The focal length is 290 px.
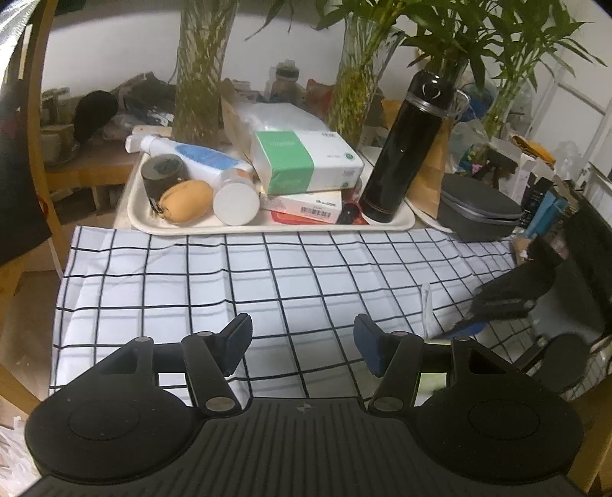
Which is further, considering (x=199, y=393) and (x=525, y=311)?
(x=525, y=311)

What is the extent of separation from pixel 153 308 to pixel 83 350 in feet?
0.271

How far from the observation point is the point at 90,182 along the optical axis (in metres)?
0.522

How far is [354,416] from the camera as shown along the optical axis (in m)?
0.055

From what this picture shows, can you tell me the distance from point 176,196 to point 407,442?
1.054ft

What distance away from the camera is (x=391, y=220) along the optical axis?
44.6 centimetres

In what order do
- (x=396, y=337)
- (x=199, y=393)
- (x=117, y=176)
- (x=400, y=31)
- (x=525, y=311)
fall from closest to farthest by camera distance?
(x=199, y=393) → (x=396, y=337) → (x=525, y=311) → (x=400, y=31) → (x=117, y=176)

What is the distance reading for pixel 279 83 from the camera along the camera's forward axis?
69.3 centimetres

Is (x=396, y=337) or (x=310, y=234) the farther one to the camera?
(x=310, y=234)

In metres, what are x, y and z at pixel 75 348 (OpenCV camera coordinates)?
(-0.205, 0.085, 0.182)

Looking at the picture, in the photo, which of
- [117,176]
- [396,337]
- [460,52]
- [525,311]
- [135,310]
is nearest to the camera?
[396,337]

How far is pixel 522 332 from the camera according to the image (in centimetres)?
33.0

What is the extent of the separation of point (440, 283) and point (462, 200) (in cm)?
15.6

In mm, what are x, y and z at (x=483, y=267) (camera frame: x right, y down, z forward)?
(315, 23, 424)

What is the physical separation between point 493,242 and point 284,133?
0.471m

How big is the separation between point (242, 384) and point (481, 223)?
0.434 meters

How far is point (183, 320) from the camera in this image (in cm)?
24.0

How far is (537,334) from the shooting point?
0.542 feet

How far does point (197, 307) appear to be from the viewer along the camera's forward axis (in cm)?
25.4

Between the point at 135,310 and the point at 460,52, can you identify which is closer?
the point at 135,310

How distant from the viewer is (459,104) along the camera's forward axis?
1.010 ft

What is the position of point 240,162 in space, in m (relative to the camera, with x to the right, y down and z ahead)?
(-0.086, -0.126, 0.369)

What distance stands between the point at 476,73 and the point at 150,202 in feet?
2.308
